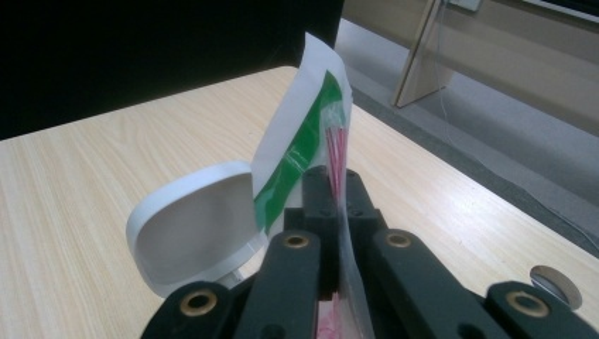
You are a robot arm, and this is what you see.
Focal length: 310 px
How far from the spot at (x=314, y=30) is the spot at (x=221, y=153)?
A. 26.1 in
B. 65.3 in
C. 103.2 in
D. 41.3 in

D

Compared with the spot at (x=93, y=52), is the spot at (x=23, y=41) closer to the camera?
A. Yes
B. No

A

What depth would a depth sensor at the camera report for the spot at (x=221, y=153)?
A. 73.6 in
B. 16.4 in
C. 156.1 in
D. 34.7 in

B

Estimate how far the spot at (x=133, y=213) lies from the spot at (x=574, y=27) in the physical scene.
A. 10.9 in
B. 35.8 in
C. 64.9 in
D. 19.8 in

C

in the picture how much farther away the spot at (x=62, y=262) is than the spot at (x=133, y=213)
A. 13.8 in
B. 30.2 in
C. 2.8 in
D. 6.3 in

D

